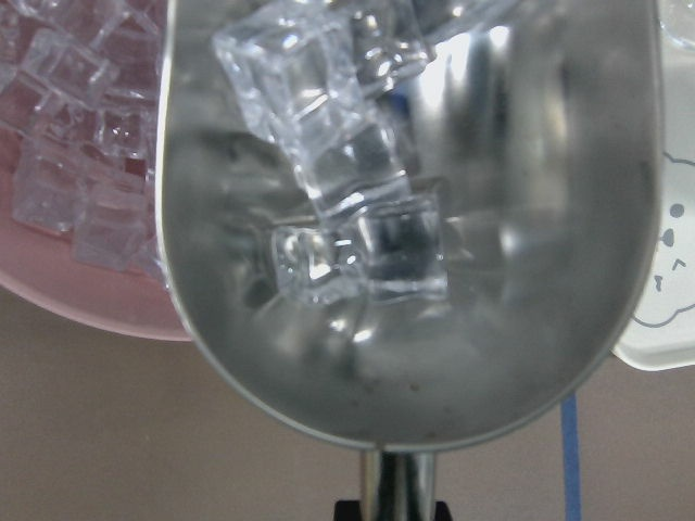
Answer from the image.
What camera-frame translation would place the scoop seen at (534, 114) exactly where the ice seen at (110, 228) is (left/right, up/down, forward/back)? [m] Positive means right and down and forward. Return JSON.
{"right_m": -0.134, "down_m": 0.024, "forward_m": 0.065}
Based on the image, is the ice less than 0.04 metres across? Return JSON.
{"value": true}
